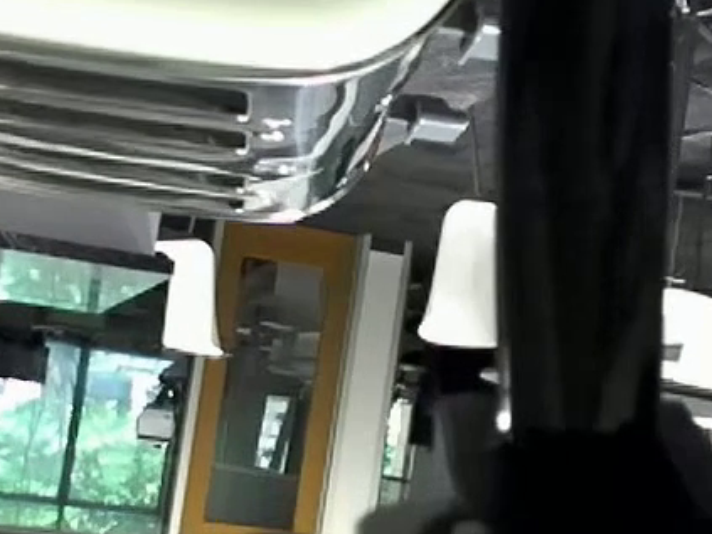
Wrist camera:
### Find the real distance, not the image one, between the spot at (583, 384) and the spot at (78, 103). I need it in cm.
25.3 centimetres

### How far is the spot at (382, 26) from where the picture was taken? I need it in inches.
12.4 inches

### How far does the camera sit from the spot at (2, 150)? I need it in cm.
47.5 centimetres

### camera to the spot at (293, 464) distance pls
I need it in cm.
659.4 centimetres

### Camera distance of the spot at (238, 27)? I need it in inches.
12.2 inches

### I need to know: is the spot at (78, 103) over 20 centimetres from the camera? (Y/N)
Y

